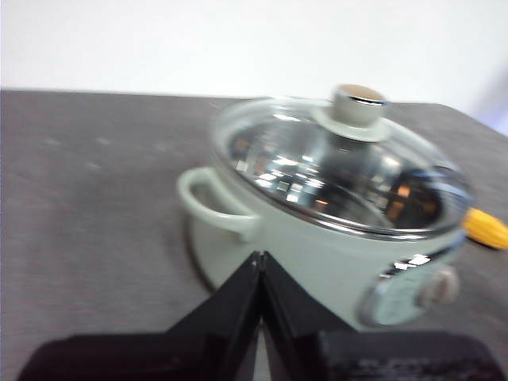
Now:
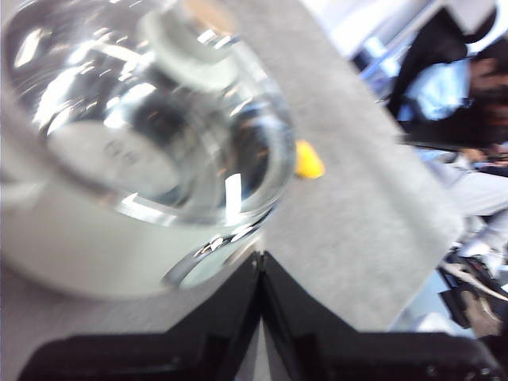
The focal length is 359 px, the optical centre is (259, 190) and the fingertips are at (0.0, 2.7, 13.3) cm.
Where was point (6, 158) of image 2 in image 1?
[236, 201]
